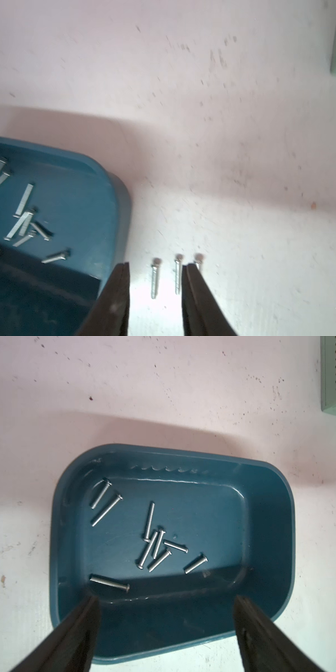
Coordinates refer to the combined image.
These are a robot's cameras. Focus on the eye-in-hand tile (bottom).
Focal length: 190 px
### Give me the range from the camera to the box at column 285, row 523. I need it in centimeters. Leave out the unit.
22.0

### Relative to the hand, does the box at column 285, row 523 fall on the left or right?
right

